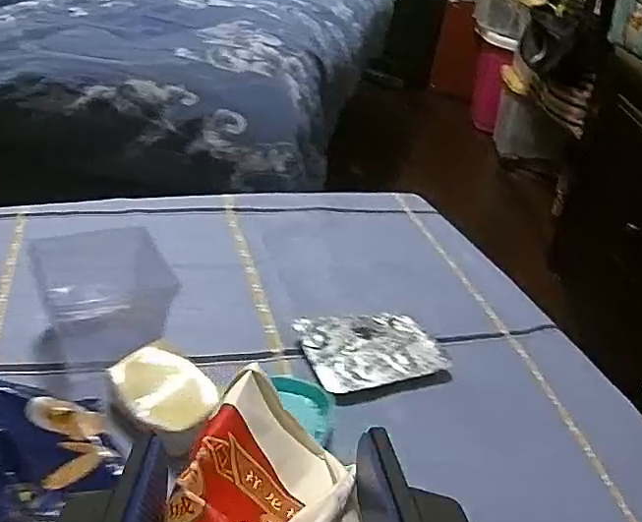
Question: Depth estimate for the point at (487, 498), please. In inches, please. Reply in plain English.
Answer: Approximately 10.4in.

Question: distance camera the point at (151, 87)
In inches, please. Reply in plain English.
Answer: It's 21.8in away.

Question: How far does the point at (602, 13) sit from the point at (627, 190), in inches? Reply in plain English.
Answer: Looks like 27.6in.

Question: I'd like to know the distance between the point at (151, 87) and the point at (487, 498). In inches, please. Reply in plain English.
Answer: I'd say 18.5in.

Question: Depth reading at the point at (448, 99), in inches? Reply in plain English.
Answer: About 110.9in from the camera.

